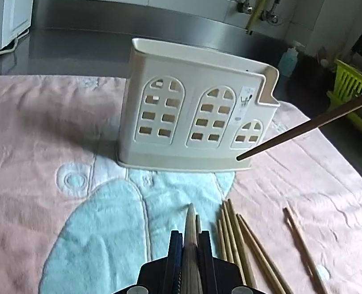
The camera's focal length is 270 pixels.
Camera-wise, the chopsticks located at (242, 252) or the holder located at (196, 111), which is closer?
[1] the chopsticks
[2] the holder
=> 1
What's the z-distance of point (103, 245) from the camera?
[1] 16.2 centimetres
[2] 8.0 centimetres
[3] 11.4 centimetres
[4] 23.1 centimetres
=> 4
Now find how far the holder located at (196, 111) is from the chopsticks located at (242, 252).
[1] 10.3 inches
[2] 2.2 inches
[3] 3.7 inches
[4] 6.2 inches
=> 4
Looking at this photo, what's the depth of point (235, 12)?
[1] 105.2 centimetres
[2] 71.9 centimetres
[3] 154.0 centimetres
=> 1
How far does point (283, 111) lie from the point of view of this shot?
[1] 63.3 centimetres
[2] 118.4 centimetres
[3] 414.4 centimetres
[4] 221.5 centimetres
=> 1
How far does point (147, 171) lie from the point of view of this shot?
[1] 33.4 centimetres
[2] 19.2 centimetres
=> 1
